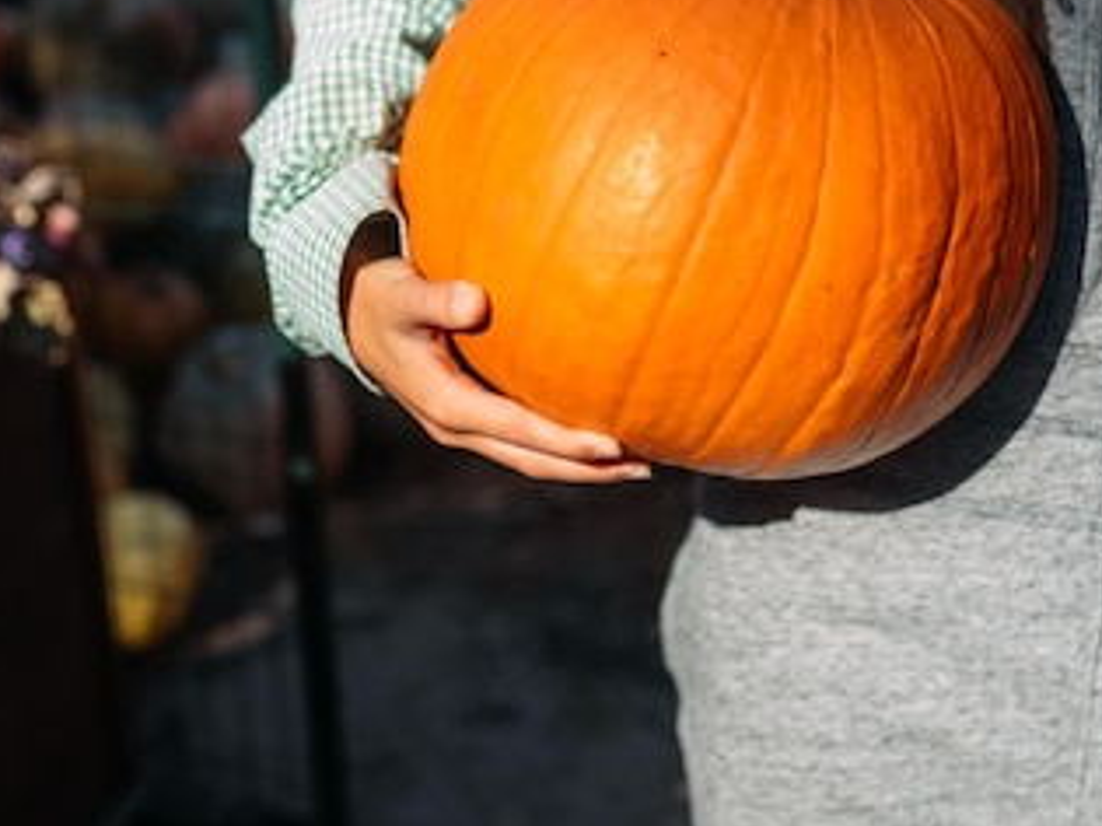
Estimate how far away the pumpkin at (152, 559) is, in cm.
396.3
